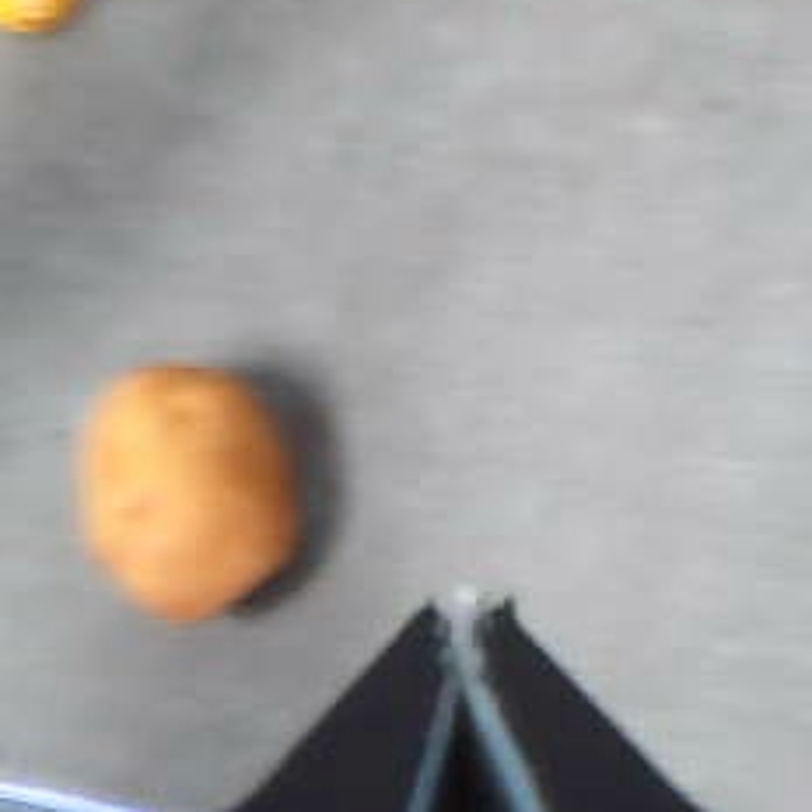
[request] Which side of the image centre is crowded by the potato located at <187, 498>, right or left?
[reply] Left
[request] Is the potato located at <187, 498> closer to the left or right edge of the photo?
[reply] Left
